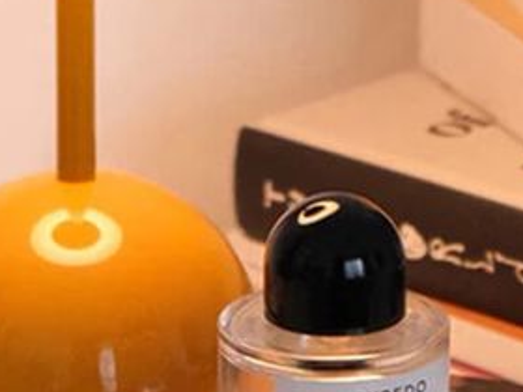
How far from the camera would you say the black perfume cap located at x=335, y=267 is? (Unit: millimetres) Estimated at 1094 mm.
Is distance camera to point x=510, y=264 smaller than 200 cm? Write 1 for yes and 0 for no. 1
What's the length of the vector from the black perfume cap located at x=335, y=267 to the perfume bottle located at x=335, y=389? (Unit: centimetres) Just about 3.3 cm.
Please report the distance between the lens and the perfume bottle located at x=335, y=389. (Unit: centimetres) I'd say 109.7 cm.
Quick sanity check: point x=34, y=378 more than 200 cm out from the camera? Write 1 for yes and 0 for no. 0
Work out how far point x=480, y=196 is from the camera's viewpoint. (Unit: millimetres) It's about 1326 mm away.
